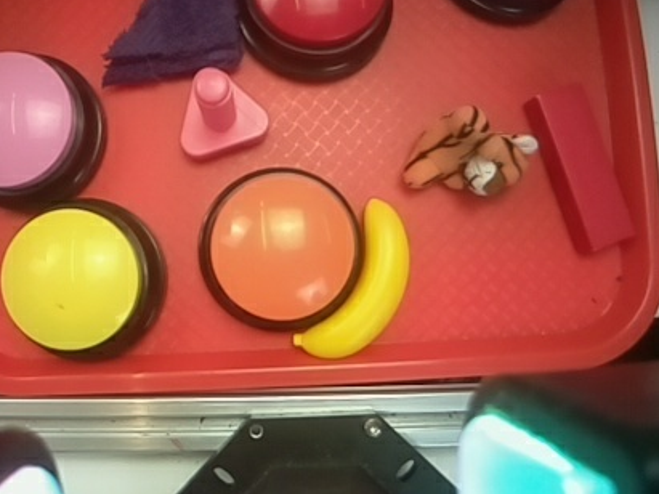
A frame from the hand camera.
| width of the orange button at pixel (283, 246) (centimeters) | 7.9 |
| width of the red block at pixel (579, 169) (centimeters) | 3.3 |
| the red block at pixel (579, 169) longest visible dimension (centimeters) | 8.9 |
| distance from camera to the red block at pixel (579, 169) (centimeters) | 28.2 |
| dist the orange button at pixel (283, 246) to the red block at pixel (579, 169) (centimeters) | 17.1 |
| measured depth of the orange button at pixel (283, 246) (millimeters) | 258 |
